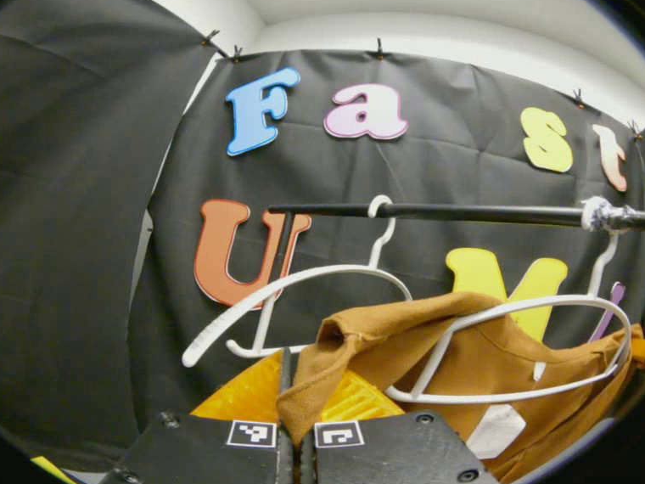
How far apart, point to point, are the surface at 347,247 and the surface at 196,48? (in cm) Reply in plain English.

The segment joining the surface at 347,247 and the surface at 196,48 has a length of 93.3 centimetres.

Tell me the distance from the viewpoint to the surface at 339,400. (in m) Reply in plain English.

Along the camera's viewing axis, the surface at 339,400 is 0.090 metres out.

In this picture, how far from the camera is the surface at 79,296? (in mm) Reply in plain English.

The surface at 79,296 lies at roughly 464 millimetres from the camera.

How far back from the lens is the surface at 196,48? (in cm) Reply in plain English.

The distance from the camera to the surface at 196,48 is 64.9 centimetres.

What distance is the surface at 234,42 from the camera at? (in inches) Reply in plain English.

The camera sees the surface at 234,42 at a depth of 48.7 inches.

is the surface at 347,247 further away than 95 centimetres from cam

nope

